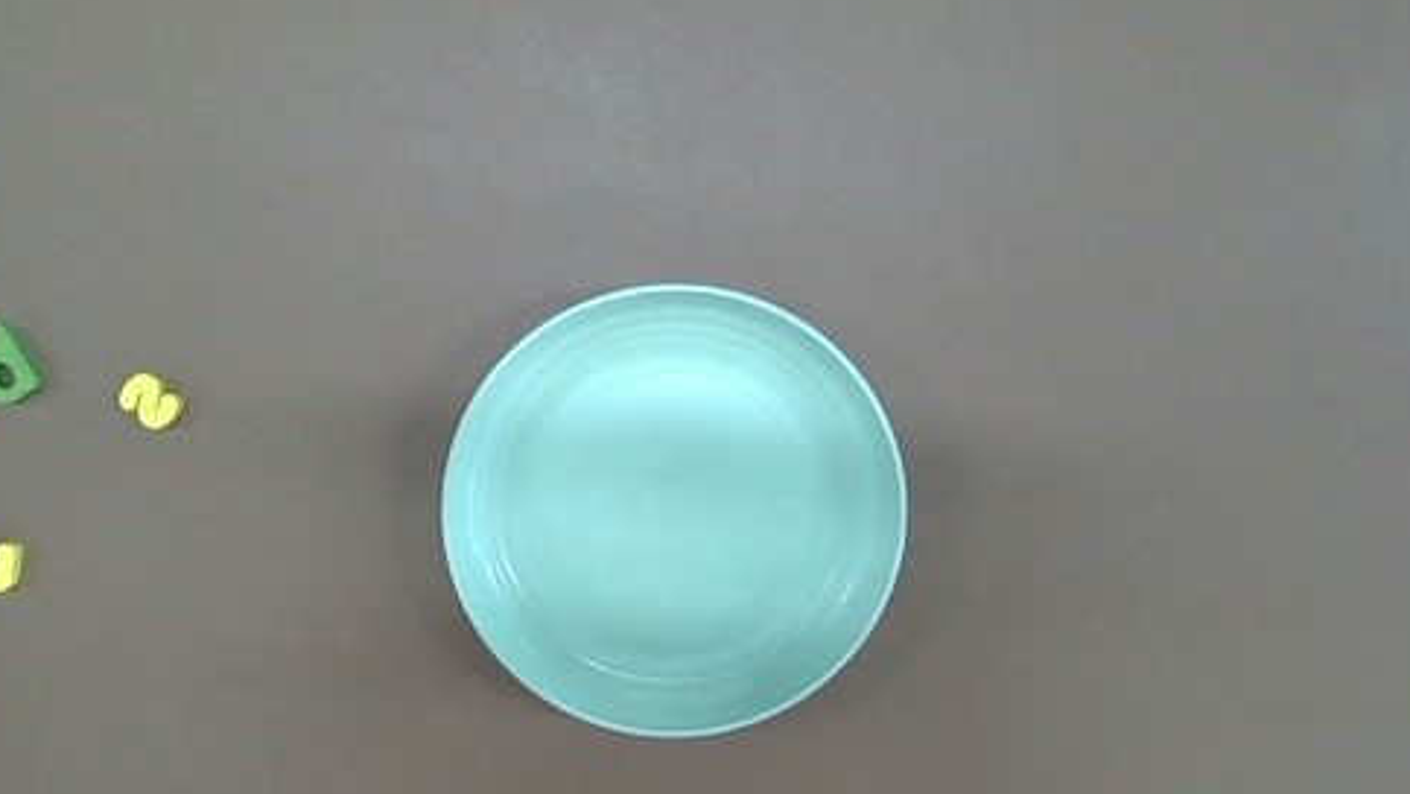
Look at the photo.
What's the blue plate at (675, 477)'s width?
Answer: Roughly 7.7 in
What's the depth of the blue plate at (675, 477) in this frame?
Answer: Roughly 19.6 in
